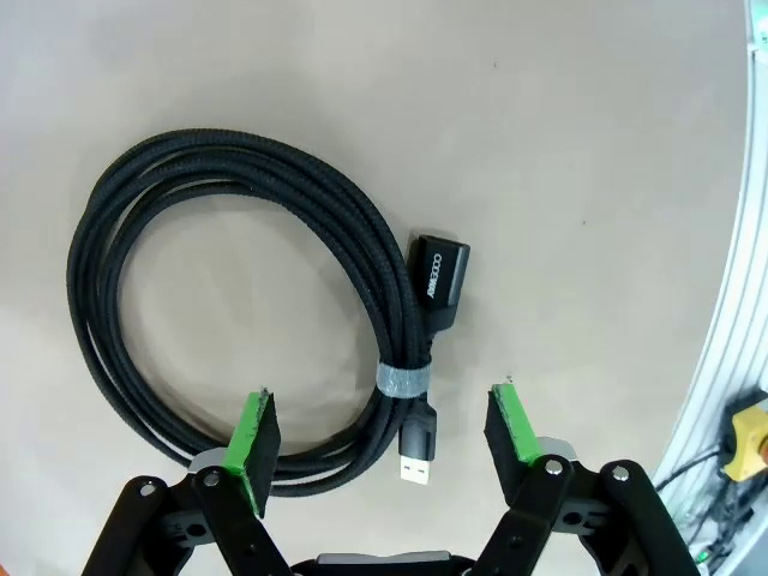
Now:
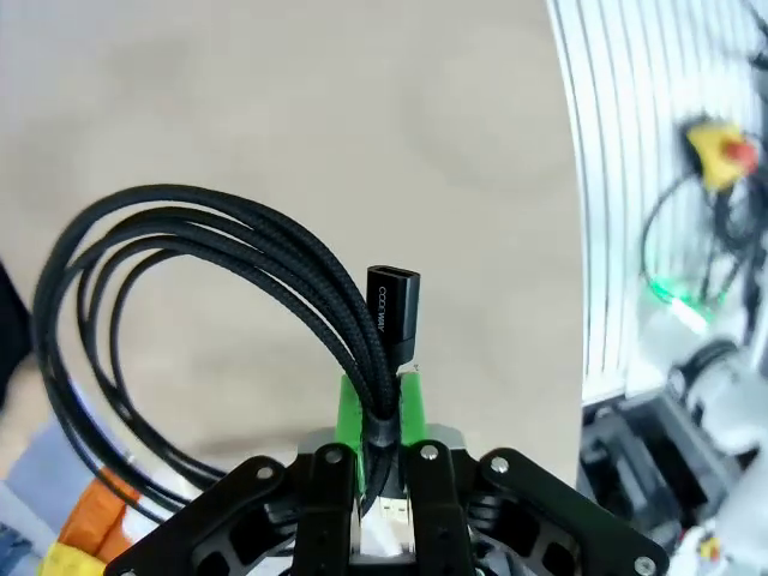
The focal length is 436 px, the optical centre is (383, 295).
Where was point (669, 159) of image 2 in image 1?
[700, 436]
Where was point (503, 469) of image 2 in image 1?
on the gripper
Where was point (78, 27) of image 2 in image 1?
out of view
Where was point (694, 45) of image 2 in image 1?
out of view
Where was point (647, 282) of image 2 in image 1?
hidden
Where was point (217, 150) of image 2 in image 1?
[124, 437]
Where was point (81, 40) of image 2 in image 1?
out of view
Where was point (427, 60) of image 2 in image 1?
hidden
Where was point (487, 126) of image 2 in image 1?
hidden
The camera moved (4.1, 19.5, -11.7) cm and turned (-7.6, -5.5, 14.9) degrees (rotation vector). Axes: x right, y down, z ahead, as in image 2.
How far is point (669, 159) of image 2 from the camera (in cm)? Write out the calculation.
Same point in image 1: (700, 436)
Lens distortion: too large to triangulate
Estimated depth ≈ 48.4 cm
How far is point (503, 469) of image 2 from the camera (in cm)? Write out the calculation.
Same point in image 1: it moves with the camera, so can't triangulate
Estimated depth ≈ 10.0 cm
